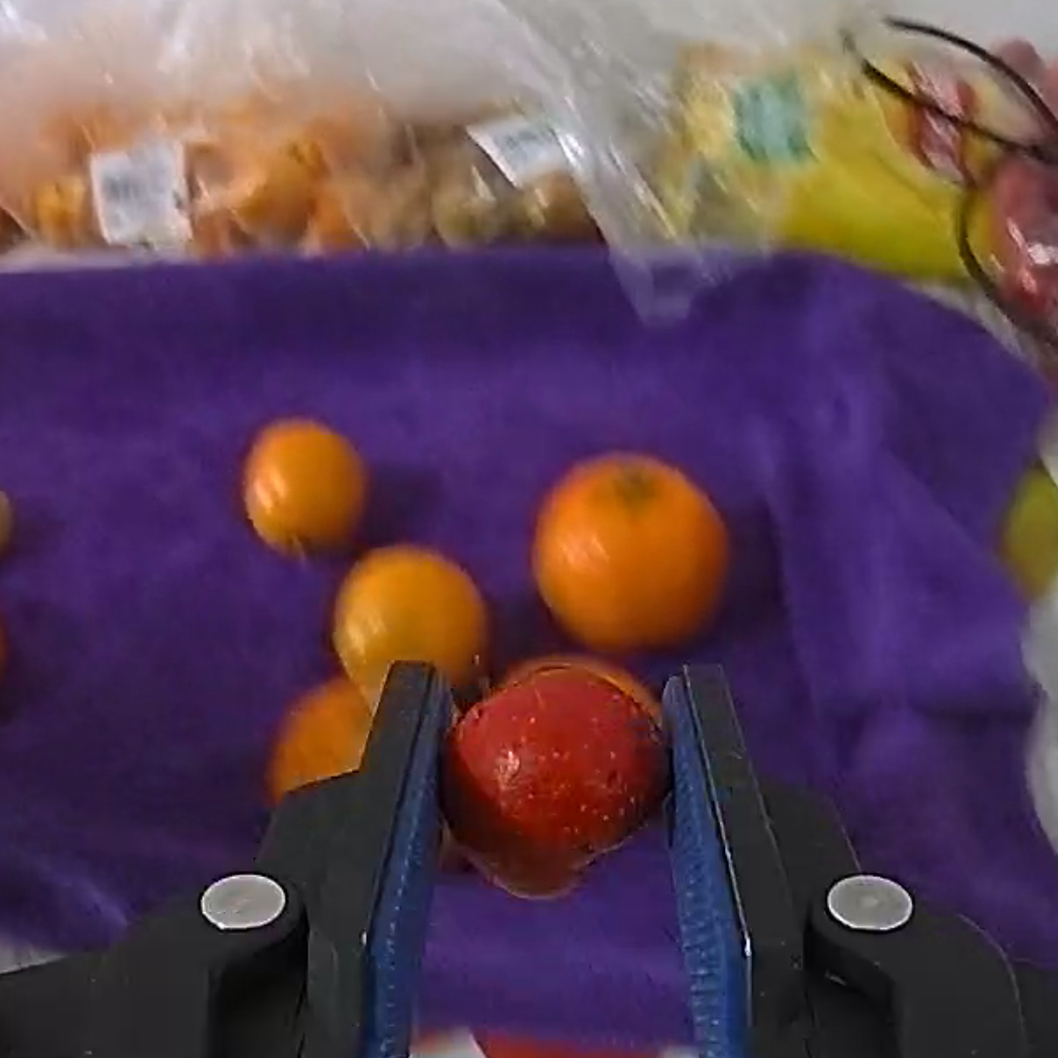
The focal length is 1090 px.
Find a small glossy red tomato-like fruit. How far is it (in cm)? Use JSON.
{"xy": [555, 768], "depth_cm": 10.5}
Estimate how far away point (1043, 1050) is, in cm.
6.5
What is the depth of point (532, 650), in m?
0.252
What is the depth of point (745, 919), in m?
0.077
